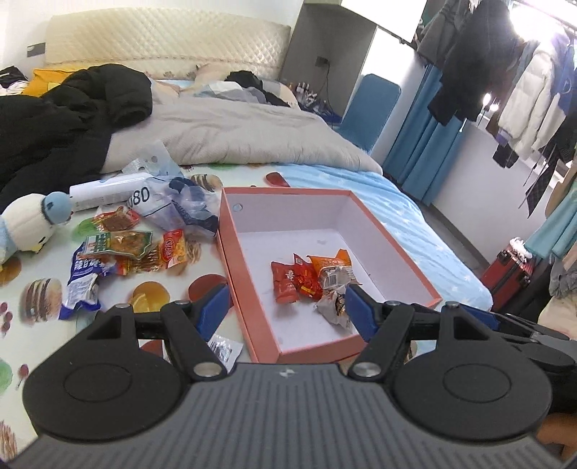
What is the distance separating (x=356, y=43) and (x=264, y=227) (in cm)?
184.3

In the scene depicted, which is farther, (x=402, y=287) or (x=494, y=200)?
(x=494, y=200)

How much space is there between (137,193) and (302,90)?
1929 millimetres

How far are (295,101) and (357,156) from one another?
86.8 cm

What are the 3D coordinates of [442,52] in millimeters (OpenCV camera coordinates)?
(889, -1006, 1123)

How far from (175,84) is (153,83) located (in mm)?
357

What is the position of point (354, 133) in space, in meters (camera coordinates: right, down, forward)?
(0.486, -0.688, 1.865)

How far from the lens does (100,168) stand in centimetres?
56.8

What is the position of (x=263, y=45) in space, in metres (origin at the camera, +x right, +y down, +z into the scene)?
(-0.187, -1.357, 1.680)

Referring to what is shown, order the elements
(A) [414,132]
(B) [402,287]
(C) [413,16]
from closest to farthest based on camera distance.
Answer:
(B) [402,287]
(C) [413,16]
(A) [414,132]

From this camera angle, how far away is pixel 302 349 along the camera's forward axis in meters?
0.281

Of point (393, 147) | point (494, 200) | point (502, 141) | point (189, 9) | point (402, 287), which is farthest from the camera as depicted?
point (393, 147)

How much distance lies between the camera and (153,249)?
475 millimetres

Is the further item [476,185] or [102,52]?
[476,185]

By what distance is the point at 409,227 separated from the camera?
815mm

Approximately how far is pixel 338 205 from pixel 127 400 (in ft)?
2.045

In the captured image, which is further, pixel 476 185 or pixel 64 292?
pixel 476 185

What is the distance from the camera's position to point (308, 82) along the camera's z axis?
2056 millimetres

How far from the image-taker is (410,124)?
7.261ft

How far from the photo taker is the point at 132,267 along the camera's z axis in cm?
43.1

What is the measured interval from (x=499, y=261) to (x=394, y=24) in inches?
70.64

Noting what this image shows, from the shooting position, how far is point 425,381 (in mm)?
51

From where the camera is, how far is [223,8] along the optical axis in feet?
4.635
